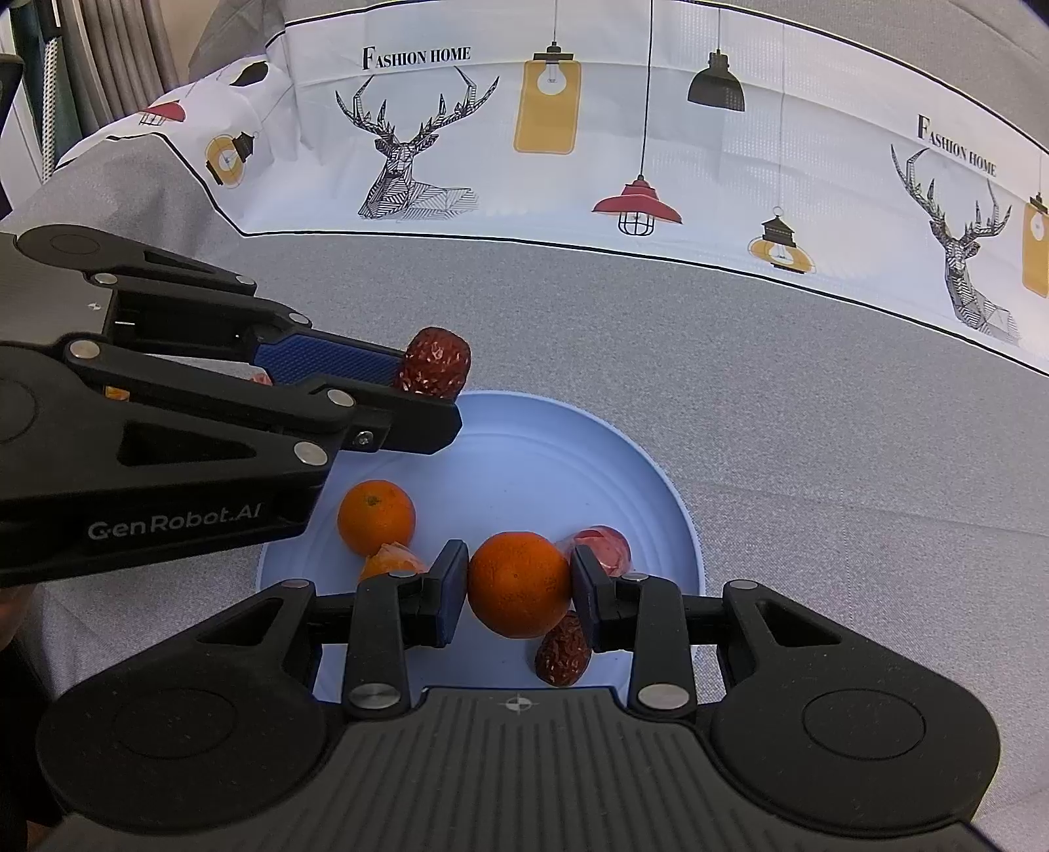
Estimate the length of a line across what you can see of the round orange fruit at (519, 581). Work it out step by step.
Real size ≈ 3.1 cm
Opposite edges: (519, 532), (519, 638)
Size in the image = 638 - 532 = 106 px
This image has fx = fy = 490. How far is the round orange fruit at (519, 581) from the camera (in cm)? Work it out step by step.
Distance from the camera = focal length · real size / size in the image = 490 · 3.1 / 106 = 14.3 cm
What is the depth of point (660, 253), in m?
0.384
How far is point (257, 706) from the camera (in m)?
0.050
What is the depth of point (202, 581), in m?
0.221
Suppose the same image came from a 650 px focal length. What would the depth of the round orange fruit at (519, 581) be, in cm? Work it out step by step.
Distance from the camera = focal length · real size / size in the image = 650 · 3.1 / 106 = 19.0 cm
